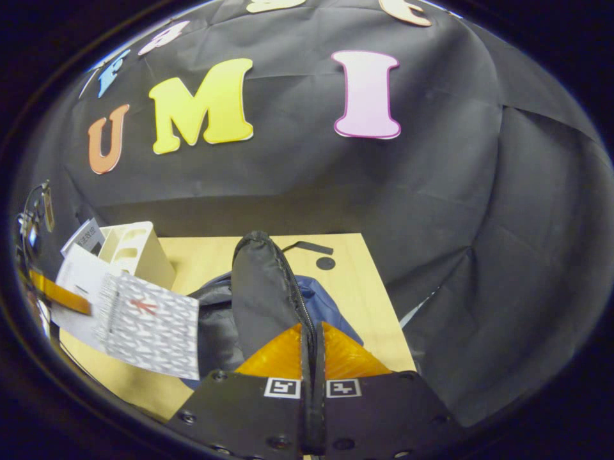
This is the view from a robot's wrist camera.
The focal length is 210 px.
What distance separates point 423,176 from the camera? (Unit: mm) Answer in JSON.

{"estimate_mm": 551}

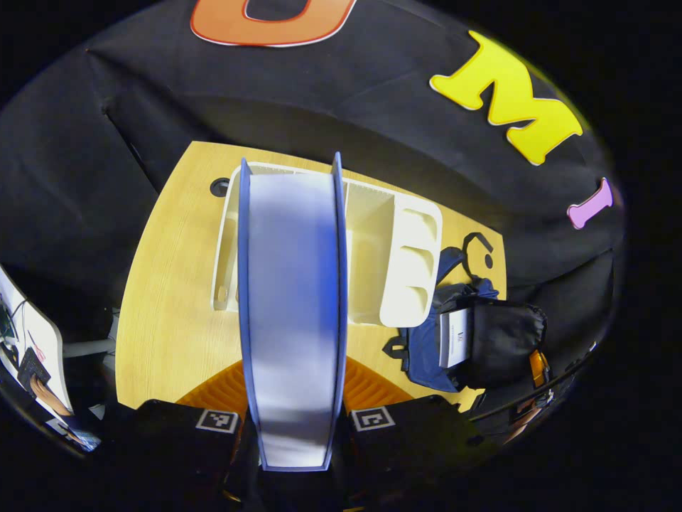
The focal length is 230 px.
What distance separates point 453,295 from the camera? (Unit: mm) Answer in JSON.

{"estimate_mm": 496}

